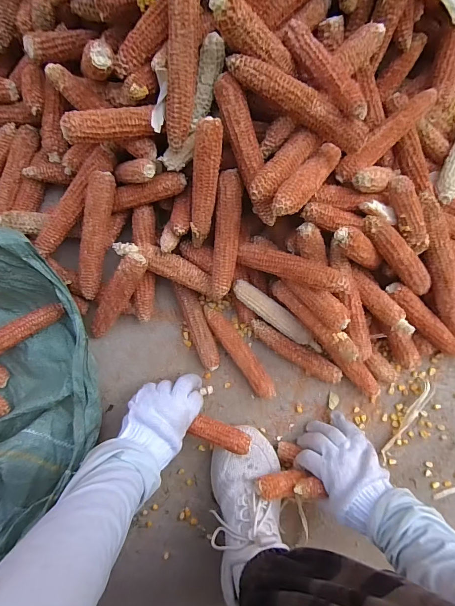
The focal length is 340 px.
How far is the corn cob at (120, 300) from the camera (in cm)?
47.2
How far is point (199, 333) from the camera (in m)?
0.506
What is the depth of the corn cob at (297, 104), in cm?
37.9
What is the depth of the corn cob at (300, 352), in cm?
52.9
